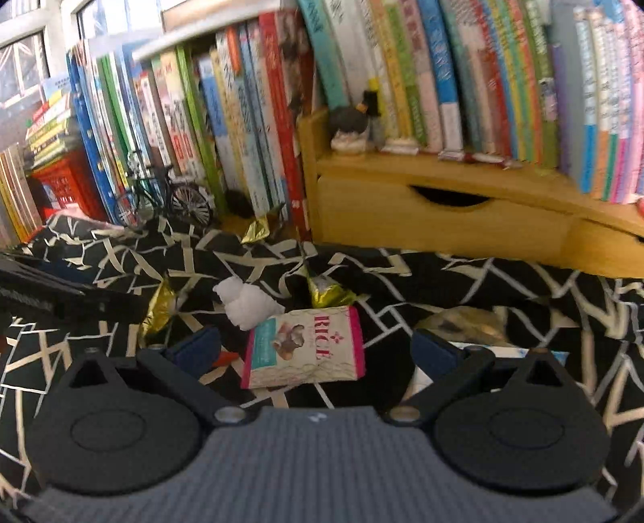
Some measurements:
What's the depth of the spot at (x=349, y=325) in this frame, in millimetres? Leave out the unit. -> 209
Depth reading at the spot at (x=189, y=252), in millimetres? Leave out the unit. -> 257
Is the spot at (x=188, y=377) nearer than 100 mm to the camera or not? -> Yes
